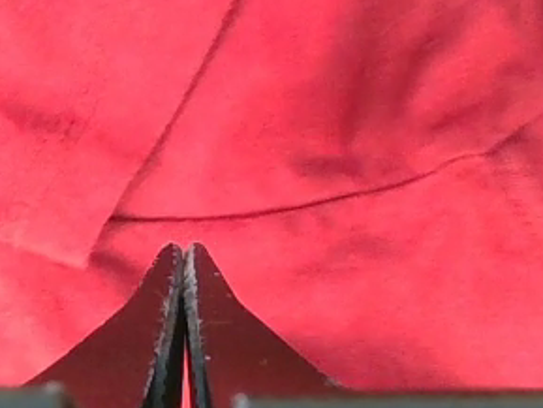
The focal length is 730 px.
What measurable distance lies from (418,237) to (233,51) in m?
0.06

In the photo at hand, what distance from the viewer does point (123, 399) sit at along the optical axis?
0.07 m

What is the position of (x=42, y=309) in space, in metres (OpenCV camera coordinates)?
(-0.063, 0.029, 0.197)

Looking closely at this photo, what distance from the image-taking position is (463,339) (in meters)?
0.19

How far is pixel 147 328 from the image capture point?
9.9cm

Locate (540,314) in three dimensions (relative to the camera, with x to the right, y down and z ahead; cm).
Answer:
(6.5, 2.7, 18.8)

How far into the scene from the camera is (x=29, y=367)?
0.21 metres

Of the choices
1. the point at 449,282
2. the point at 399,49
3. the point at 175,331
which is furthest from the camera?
the point at 449,282

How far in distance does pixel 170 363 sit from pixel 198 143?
0.327 ft

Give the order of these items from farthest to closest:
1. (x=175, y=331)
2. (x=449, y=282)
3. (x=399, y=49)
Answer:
(x=449, y=282) > (x=399, y=49) > (x=175, y=331)

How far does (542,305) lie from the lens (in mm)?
186

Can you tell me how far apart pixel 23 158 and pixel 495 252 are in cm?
11.9

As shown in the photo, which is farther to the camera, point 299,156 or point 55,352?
point 55,352

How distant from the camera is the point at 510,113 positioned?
0.551ft

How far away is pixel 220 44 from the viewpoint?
0.17 m

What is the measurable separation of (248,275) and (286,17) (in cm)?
6.7

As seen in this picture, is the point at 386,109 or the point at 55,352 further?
the point at 55,352

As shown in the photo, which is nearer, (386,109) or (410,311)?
(386,109)

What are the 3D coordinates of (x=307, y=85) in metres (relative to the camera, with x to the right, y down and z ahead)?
(0.008, -0.028, 0.170)

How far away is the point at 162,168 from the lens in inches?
7.24

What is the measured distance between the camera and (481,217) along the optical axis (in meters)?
0.18

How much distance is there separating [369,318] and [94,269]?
0.239 feet

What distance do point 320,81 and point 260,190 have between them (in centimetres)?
3.2
